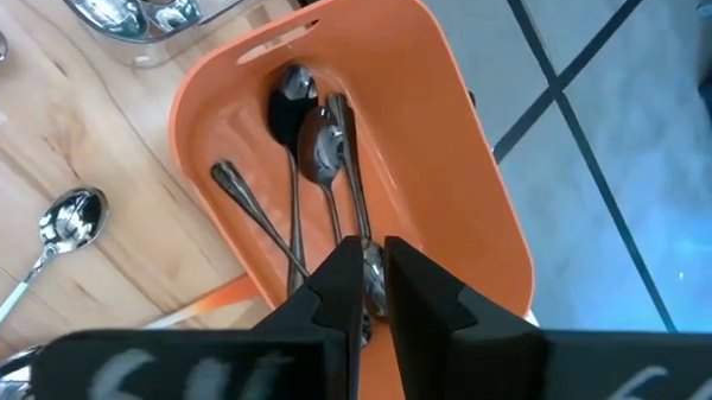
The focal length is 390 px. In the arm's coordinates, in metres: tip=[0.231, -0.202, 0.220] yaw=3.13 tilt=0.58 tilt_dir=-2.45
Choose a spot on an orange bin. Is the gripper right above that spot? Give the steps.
Orange bin: at (463, 175)
Where the gripper would land: (228, 211)
Offset right in the picture ≈ 0.170 m
Offset up in the picture ≈ 0.029 m
Picture right, in the arm's axes = (cos(yaw), sin(yaw)) = (cos(3.13), sin(3.13)) = (-1.000, 0.012)
Picture up, in the arm's axes = (-sin(yaw), cos(yaw)) = (-0.012, -1.000)
Move = offset right · picture right + offset up · picture up = 0.170 · (-1.000, 0.012) + 0.029 · (-0.012, -1.000) = (-0.170, -0.027) m
New position = tip + move = (0.231, -0.202) + (-0.170, -0.027) = (0.061, -0.229) m
Length of the move = √((-0.170)² + (-0.027)²) = 0.172 m
Lined up (within 0.02 m)? 0.172 ≥ 0.02, so no
